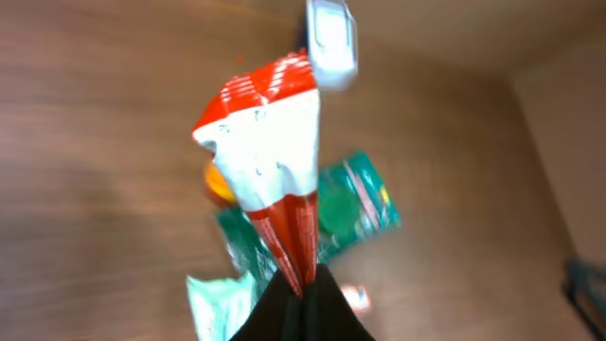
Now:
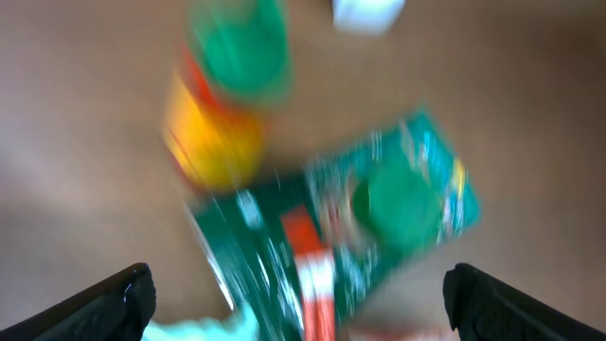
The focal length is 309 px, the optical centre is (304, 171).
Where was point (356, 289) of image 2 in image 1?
hidden
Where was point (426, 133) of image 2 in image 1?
[363, 165]
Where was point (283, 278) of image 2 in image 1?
[269, 259]
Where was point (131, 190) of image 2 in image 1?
[181, 206]
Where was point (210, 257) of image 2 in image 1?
[227, 245]
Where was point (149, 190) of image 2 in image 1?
[191, 206]
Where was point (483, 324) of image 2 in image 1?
on the gripper
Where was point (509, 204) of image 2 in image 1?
[421, 214]
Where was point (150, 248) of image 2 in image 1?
[193, 240]
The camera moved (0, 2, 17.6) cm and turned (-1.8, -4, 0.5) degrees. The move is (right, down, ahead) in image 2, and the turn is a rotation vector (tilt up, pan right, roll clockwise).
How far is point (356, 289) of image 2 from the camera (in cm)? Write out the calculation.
Same point in image 1: hidden, so can't triangulate
Depth by eye ≈ 26.2 cm
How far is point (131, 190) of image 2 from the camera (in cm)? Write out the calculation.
Same point in image 1: (181, 206)
Lens distortion: small
Corrected for the turn = (181, 206) rotated by (1.8, 4, -0.5) degrees = (206, 196)
Disparity in x = 206 − 131 = 75 px
Pixels from centre = 206 − 304 = -98 px
Depth = (focal length × move right − pixels from centre × move ahead) ÷ disparity = (309 × 0 − (-98) × 17.6) ÷ 75 = (0 − (-1724.8)) ÷ 75 = 1724.8 ÷ 75 = 23.0 cm
